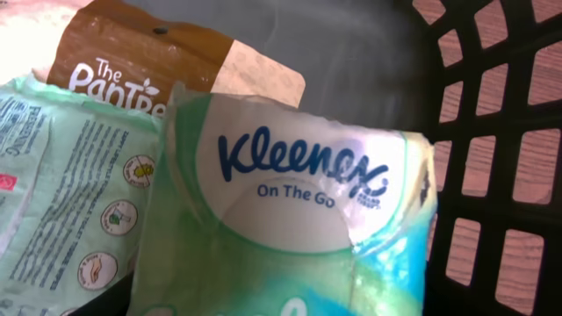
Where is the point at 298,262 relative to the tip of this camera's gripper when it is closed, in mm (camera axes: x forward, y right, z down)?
(-39, 4, -13)

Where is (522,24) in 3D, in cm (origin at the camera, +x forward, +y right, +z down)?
(11.4, 9.6, -5.4)

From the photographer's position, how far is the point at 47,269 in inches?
3.89

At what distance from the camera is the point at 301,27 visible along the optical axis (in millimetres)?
166

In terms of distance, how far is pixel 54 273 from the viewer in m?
0.10

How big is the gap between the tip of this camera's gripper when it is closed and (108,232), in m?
0.07

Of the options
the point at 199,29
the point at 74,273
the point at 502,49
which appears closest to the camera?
the point at 74,273

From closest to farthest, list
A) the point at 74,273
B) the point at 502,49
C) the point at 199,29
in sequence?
the point at 74,273 → the point at 502,49 → the point at 199,29

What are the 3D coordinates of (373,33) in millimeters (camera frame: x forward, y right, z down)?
(168, 54, -74)

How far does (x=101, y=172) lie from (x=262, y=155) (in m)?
0.08

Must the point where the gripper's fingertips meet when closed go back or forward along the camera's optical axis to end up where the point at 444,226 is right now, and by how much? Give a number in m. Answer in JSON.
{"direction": "forward", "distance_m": 0.032}

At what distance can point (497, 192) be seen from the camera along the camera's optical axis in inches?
4.29

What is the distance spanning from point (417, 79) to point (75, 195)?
177mm

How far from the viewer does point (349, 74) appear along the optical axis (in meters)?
0.17

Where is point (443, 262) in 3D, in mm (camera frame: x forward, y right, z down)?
(122, 69, 45)

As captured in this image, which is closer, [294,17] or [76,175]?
[76,175]

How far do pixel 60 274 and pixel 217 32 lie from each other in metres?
0.13

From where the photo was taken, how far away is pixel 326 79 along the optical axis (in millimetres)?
165

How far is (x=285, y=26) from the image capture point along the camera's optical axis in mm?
165

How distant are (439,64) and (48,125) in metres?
0.19

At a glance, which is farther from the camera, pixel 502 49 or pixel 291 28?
pixel 291 28

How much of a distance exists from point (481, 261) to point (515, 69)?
77mm

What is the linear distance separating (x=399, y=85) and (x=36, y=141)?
0.18m

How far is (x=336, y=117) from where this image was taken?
164mm

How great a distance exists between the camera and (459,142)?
5.27 inches

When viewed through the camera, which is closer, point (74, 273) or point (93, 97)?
point (74, 273)

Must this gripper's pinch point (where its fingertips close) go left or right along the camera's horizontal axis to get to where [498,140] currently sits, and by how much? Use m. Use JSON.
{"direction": "right", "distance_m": 0.089}
